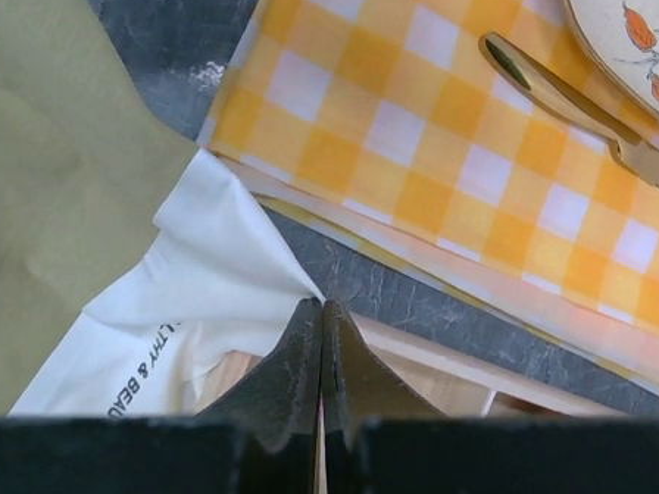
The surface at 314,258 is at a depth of 10.9 inches.
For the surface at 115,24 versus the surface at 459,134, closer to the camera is the surface at 115,24.
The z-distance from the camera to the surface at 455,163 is 11.3 inches.
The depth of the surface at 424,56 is 10.9 inches.
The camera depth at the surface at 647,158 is 12.5 inches.
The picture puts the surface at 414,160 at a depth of 11.1 inches.
